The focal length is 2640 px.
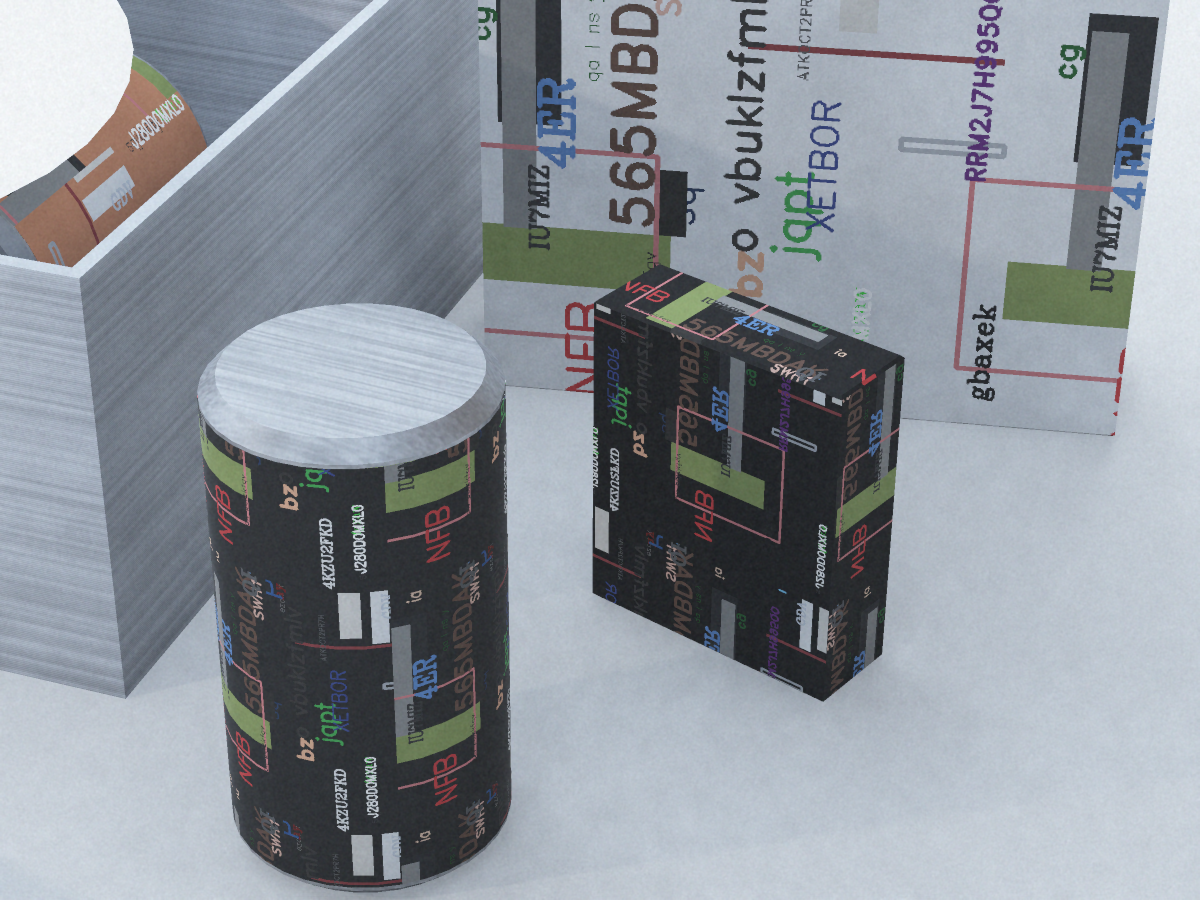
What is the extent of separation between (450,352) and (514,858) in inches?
4.92

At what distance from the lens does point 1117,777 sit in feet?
2.106

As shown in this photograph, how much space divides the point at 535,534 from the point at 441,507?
0.180 meters

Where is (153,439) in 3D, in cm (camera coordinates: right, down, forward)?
(-11.1, -0.3, 65.5)

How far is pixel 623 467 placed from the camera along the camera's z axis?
678 millimetres

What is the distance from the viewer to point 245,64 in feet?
2.845

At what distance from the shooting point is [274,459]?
54.2 cm

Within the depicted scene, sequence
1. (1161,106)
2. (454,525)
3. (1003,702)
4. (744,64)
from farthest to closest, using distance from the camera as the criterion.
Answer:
(1161,106), (744,64), (1003,702), (454,525)

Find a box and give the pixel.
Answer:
(744, 477)

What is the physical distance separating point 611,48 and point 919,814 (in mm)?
238

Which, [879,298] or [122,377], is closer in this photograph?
[122,377]

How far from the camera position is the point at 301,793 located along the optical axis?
587mm

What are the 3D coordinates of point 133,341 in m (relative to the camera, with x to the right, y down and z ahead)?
(-0.112, -0.026, 0.635)

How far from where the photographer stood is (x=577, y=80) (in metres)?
0.744

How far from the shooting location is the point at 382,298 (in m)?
0.783

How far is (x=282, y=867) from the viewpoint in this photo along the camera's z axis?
0.603 meters

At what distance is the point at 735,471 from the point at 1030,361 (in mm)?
151

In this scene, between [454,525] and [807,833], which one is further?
[807,833]
